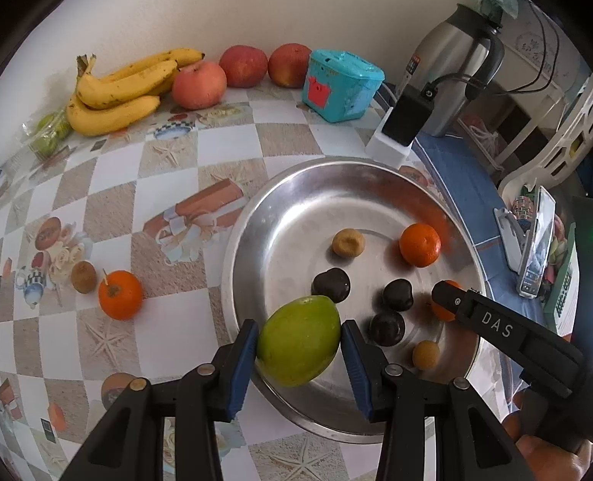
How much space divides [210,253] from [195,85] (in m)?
0.21

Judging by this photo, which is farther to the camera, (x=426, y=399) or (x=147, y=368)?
(x=147, y=368)

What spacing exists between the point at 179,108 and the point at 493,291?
18.66 inches

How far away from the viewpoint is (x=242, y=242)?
15.4 cm

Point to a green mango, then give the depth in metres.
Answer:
[299,340], 0.099 metres

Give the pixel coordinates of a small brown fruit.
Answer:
(83, 276)

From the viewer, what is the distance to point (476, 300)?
0.10 metres

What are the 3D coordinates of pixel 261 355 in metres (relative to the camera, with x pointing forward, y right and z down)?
(0.102, -0.017, 0.055)

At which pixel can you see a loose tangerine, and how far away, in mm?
[121, 295], 123 mm

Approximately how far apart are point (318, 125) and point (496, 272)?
305 millimetres

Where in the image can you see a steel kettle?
(450,67)

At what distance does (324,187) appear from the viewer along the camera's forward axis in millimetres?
207

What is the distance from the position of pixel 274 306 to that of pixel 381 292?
0.302 ft

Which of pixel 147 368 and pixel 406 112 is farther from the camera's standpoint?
pixel 406 112

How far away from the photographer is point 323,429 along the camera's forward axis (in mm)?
106

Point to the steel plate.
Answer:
(293, 208)

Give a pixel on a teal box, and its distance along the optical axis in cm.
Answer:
(341,86), 23.0 cm

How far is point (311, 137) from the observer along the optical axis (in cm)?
25.8

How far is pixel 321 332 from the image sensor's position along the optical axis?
0.10 metres

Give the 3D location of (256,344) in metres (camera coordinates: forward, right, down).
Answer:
(0.107, -0.020, 0.051)

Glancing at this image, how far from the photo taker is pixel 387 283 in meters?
0.19

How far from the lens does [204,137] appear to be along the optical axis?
231mm
